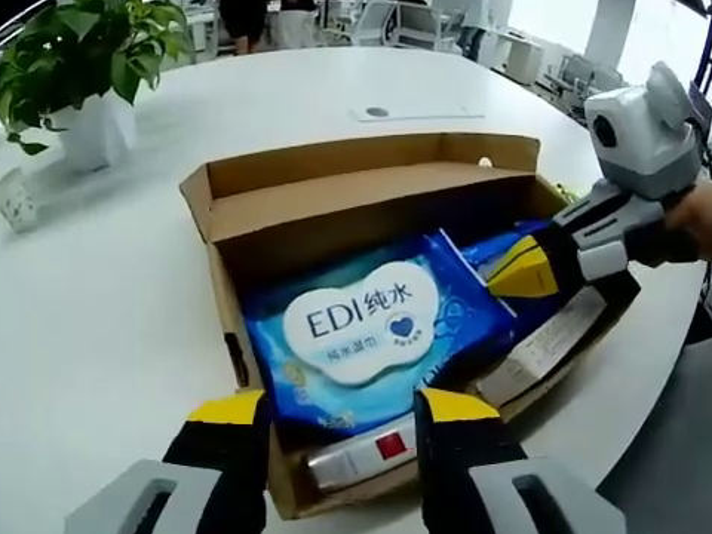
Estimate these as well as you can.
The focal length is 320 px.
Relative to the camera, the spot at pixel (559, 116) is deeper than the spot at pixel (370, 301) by 48.5 centimetres.
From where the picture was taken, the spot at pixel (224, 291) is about 15.4 centimetres away.
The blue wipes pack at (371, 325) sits 21.0 centimetres from the camera.
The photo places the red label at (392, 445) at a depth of 16.4 centimetres.
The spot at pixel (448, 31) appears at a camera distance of 233.2 centimetres.
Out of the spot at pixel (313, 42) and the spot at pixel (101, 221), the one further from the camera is the spot at pixel (313, 42).
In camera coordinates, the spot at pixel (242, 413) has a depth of 8.7 centimetres.
